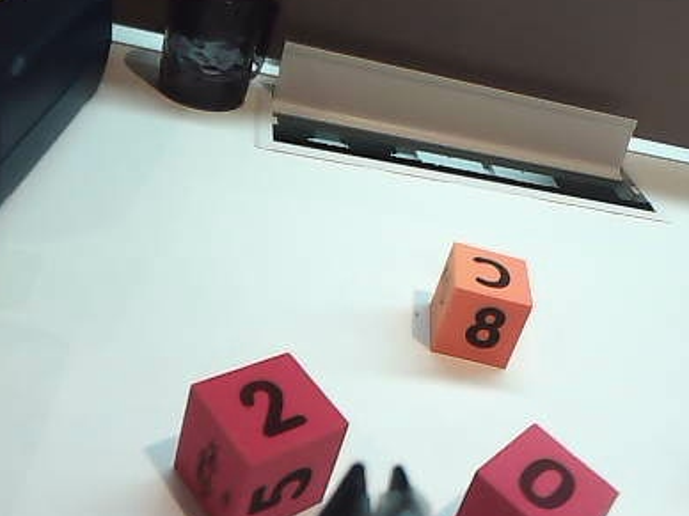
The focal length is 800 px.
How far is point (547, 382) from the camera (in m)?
0.510
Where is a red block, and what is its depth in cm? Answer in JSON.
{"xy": [263, 430], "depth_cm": 34.1}
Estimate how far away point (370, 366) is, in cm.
47.2
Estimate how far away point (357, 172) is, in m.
0.675
